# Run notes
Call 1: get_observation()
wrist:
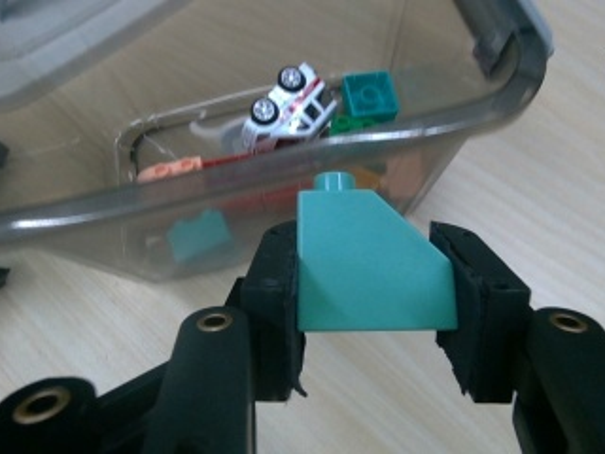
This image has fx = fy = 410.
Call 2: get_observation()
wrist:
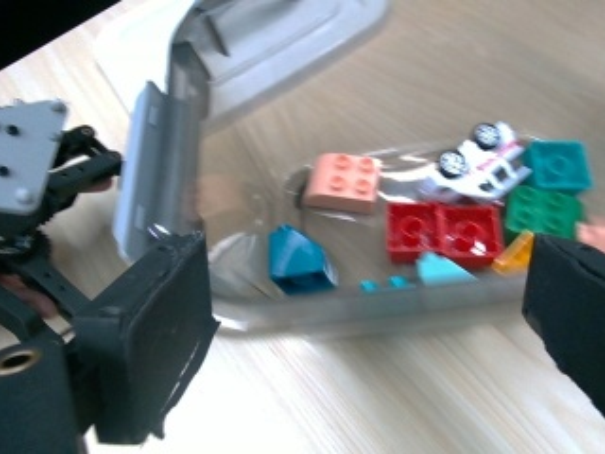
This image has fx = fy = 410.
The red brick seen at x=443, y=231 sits 9.1 inches from the camera.
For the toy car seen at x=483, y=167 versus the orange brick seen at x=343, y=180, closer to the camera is the toy car.
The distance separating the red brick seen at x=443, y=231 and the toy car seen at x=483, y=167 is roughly 1.7 inches.
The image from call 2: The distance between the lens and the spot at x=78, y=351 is 2.6 inches.
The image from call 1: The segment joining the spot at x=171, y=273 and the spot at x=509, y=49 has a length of 8.0 inches.
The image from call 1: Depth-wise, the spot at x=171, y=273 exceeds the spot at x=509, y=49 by 3.5 inches.
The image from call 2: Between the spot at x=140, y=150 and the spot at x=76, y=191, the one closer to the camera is the spot at x=140, y=150.
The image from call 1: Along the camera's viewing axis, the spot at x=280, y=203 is 7.0 inches out.
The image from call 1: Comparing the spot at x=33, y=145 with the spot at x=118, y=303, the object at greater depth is the spot at x=33, y=145.
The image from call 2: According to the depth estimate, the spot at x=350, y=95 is 12.7 inches from the camera.
